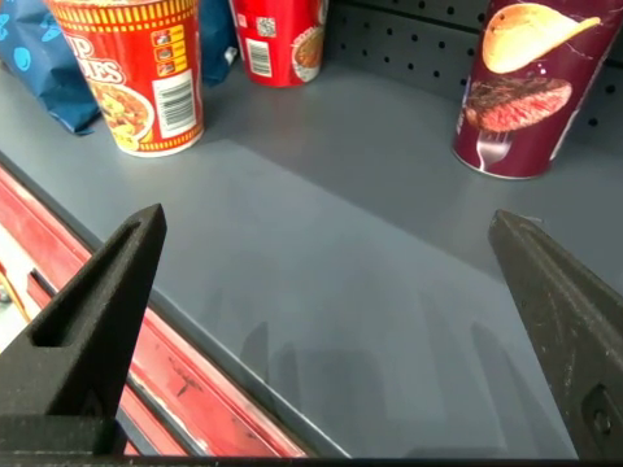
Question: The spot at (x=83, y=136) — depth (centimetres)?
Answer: I'd estimate 30.2 cm.

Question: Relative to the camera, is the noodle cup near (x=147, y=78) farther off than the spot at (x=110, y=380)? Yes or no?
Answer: yes

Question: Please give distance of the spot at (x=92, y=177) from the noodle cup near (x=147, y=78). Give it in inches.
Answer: Looks like 3.1 in.

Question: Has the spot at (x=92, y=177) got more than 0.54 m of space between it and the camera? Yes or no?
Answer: no

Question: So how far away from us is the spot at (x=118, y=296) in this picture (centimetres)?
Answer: Roughly 8.9 cm.

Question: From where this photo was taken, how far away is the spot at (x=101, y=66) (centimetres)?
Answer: 23.6 cm, roughly.

